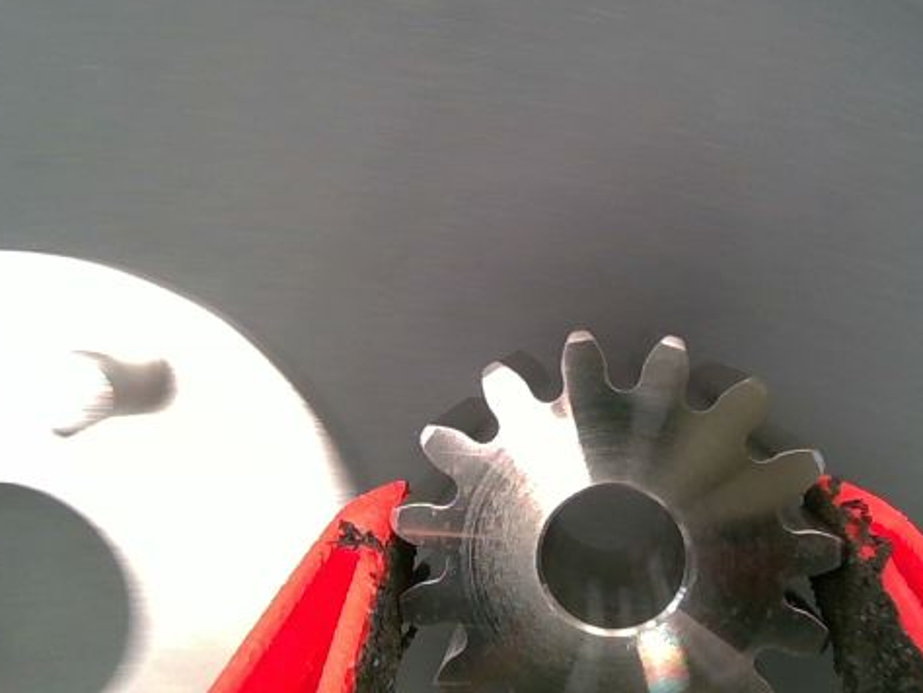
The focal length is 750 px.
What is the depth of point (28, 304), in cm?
14.0
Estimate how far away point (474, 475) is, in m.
0.080
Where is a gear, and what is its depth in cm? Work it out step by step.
Position in the image: (618, 544)
Opposite edges: (442, 567), (834, 536)
Apparent size = √((834 - 442)² + (567 - 536)²) = 393 px
Physical size ≈ 4.2 cm
Depth = focal length × physical size / apparent size = 750 × 4.2 / 393 = 8.0 cm
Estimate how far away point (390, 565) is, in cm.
7.8
